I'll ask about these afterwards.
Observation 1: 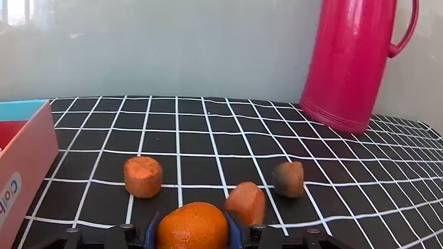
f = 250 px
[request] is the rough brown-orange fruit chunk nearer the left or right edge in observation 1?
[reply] Left
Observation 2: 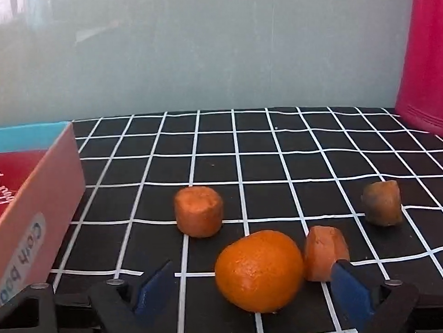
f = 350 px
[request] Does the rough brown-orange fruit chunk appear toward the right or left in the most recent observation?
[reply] Right
